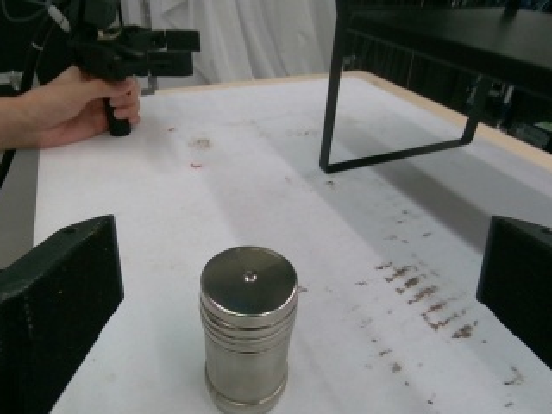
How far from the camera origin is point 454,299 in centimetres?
25.6

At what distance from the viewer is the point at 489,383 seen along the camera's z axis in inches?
8.16

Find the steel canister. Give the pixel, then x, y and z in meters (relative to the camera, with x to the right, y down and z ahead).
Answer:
[247, 325], at (-0.011, 0.045, 0.141)

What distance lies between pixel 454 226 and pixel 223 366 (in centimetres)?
24.4

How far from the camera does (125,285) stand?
0.25 meters

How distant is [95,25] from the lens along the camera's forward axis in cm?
35.7

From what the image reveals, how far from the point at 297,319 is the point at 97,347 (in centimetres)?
11.8

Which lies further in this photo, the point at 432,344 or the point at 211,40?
the point at 211,40

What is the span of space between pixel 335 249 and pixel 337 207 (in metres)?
0.06

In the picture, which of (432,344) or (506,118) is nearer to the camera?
(432,344)

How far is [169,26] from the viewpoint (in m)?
1.66

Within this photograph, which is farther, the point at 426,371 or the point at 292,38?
the point at 292,38

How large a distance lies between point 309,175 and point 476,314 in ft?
0.64

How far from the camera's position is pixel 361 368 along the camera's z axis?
0.21 meters

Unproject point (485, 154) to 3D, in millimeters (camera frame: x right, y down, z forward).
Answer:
(243, -61, 441)

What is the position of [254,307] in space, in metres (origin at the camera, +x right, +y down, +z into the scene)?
(-0.008, 0.038, 0.142)

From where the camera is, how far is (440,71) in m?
1.86

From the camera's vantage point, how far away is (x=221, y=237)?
0.966 feet
